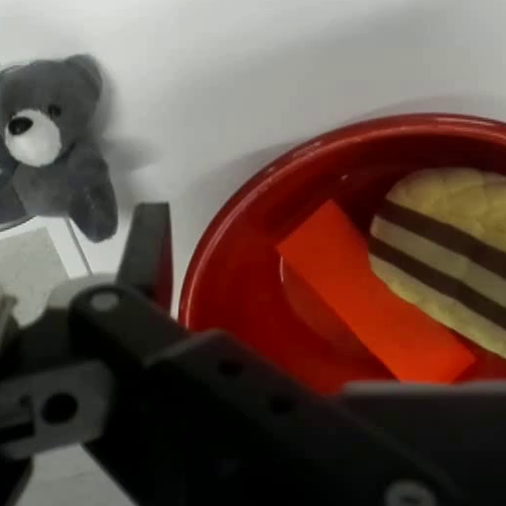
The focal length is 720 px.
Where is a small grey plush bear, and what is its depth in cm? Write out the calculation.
Location: (41, 95)
Edge pixels: (47, 60), (47, 215)
Size in the image = 215 - 60 = 155 px
Real size: about 5.5 cm
Depth = focal length * real size / size in the image = 720 * 5.5 / 155 = 25.5 cm
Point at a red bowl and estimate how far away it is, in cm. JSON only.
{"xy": [253, 302], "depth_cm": 27.9}
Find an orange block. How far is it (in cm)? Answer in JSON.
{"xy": [423, 354], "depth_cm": 27.8}
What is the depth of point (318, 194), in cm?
26.7
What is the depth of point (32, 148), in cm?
23.7
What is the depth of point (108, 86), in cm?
27.4
